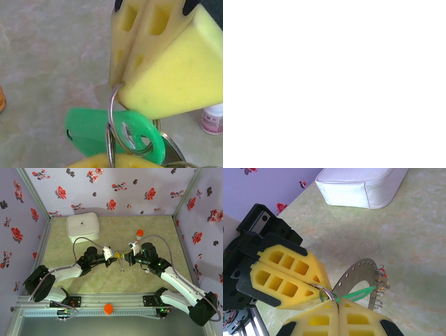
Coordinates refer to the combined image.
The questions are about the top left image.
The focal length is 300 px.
> Please determine how far apart the pink label near <214, 119> and the spot at pixel <143, 73> are. Use cm. Round it. Just the number.
26
> Please determine how far apart the spot at pixel <133, 33> and the spot at pixel <47, 99> are. Use cm. Round it. Just the number.
33
> Please determine how far apart the spot at pixel <138, 64> and the spot at pixel <33, 16> are. Use cm. Round it. Just the number.
55
